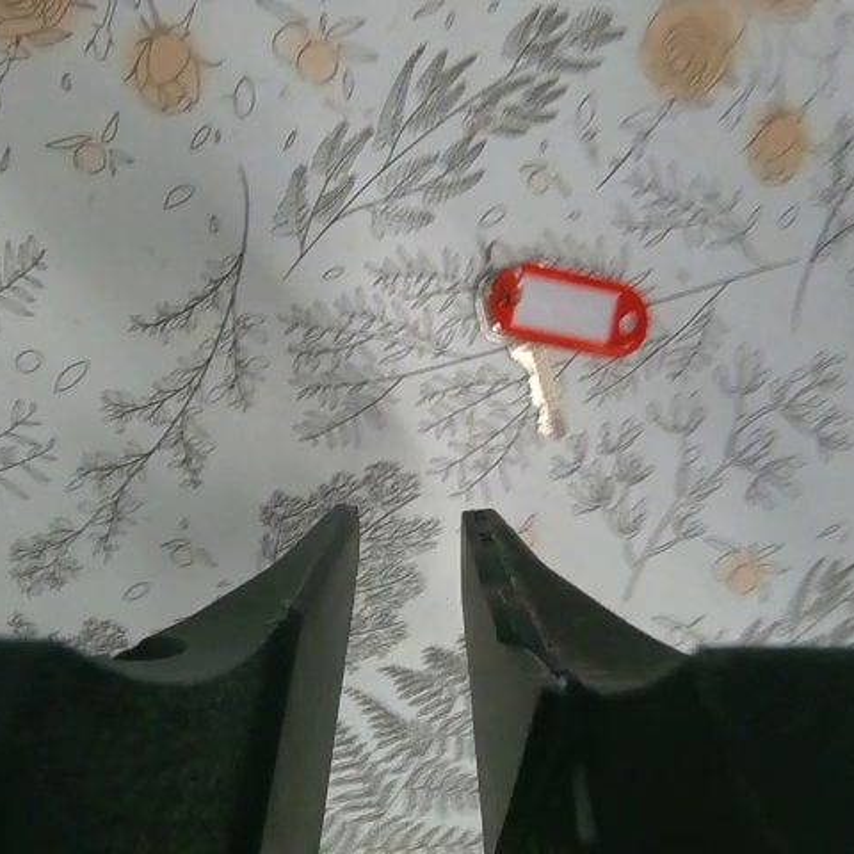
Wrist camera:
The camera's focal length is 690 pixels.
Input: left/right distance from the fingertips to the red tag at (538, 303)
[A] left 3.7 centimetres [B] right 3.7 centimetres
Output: B
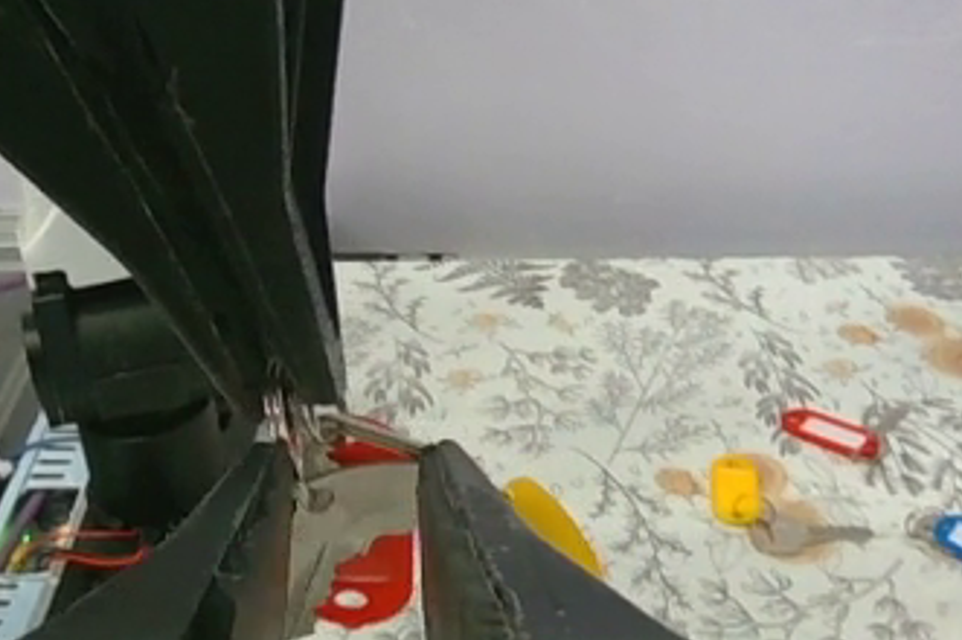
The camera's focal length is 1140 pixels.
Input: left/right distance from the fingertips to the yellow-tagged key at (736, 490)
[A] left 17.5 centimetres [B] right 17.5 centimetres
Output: B
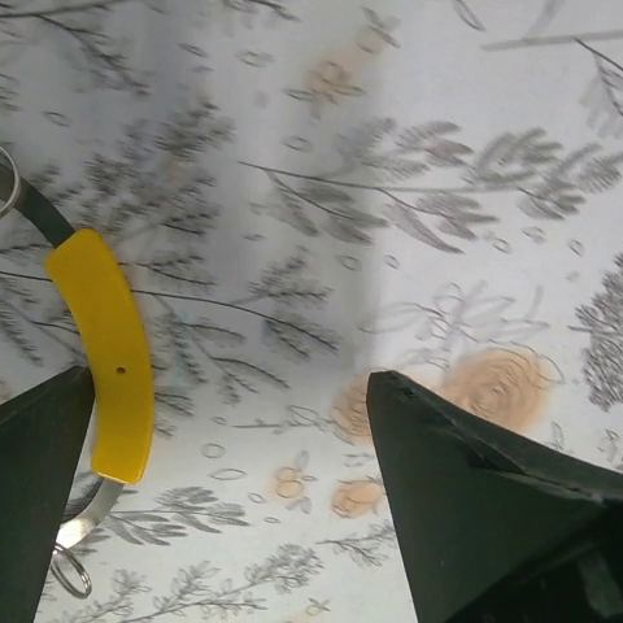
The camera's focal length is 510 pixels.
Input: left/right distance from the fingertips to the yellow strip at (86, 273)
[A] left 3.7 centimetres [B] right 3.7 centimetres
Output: A
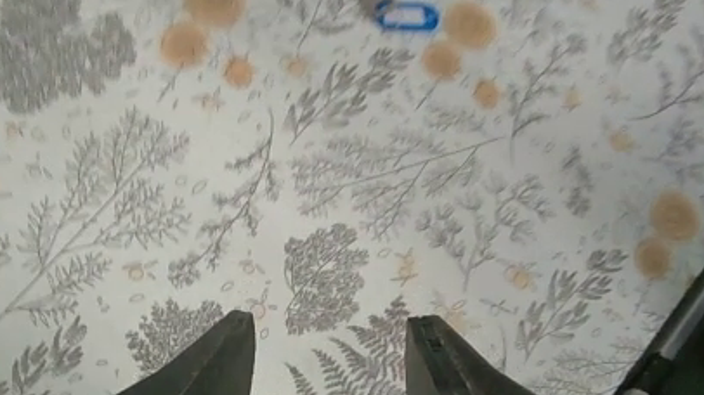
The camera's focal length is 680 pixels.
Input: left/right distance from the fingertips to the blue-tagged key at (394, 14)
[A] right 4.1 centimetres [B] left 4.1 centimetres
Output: A
